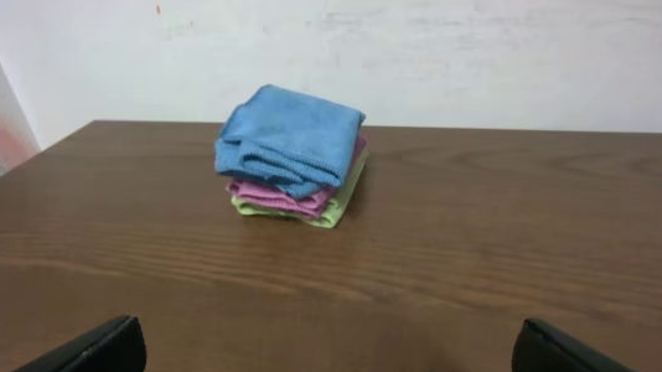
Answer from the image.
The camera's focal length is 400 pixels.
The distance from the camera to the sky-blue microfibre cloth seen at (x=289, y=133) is 15.6 inches.
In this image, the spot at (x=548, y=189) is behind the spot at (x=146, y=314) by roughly 5.2 inches.
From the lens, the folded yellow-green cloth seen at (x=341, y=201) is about 16.5 inches away.
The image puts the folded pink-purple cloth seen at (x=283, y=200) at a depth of 15.6 inches.
